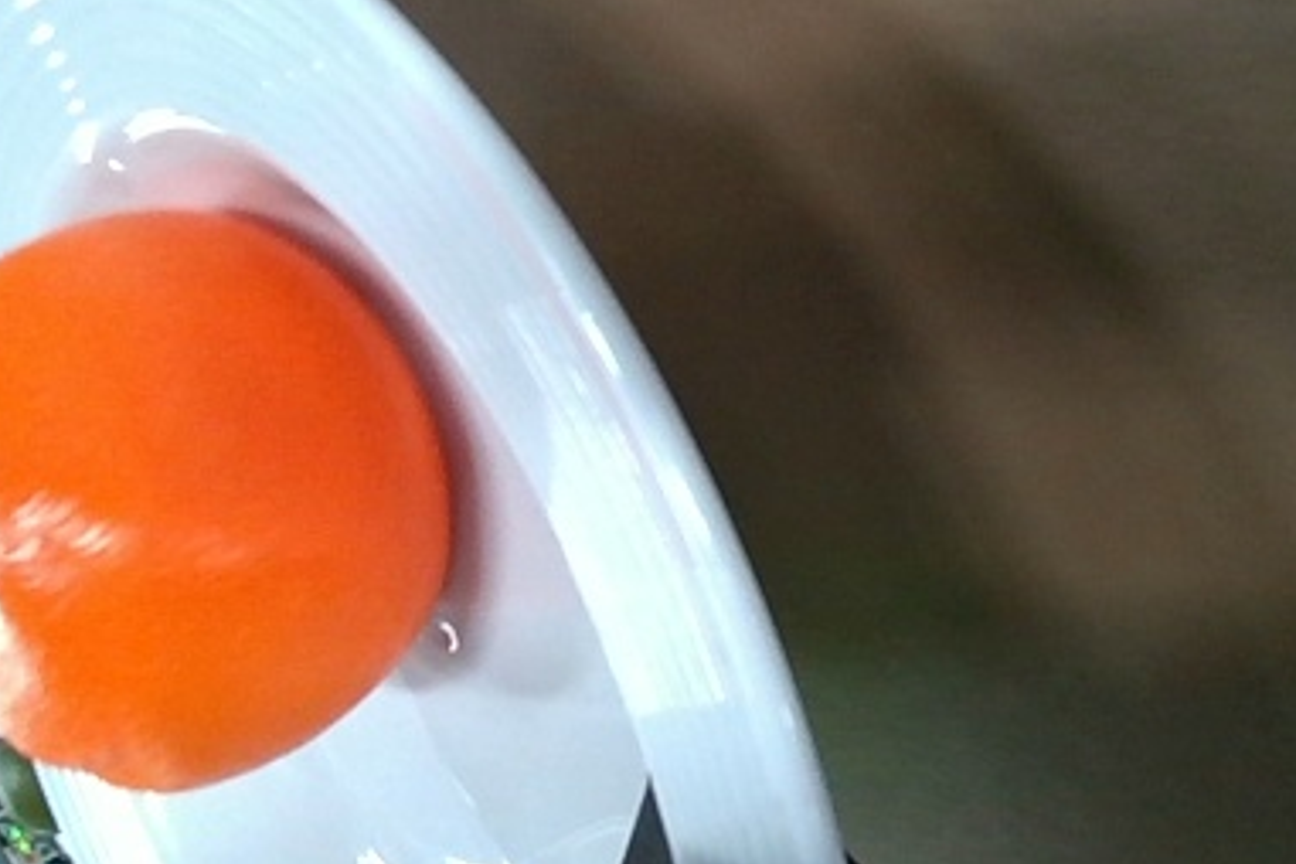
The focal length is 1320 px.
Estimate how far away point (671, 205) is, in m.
0.153
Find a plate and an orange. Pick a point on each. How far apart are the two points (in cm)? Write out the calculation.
Plate: pixel (134, 39), depth ≈ 14.0 cm
Orange: pixel (164, 474), depth ≈ 13.6 cm
Gap in the image plane ≈ 4.7 cm
Depth gap = 14.0 − 13.6 = 0.4 cm
Distance = √(gap in the image plane² + depth gap²) = √(4.7² + 0.4²) = 4.7 cm
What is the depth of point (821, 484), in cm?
15.3
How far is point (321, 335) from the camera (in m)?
0.151
